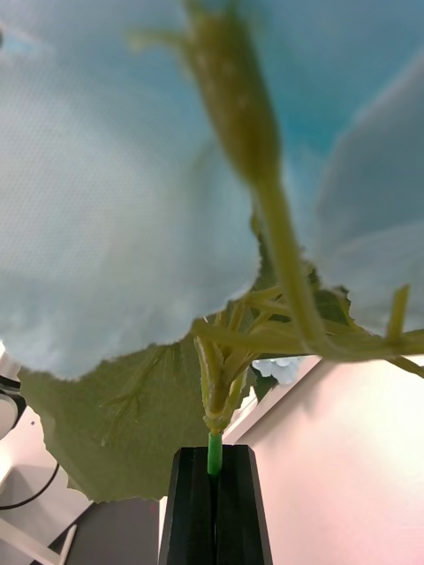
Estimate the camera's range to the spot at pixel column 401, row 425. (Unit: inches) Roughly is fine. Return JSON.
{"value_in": 15}
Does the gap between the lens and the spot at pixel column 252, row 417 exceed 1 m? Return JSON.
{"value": false}
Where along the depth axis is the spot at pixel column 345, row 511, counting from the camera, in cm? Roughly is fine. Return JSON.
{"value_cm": 36}
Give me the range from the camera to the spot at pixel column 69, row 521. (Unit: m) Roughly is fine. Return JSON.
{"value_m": 2.68}
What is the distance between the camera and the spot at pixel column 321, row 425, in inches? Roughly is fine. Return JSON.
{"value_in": 19}
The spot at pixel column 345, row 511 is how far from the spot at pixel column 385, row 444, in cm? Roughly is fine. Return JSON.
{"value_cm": 8}
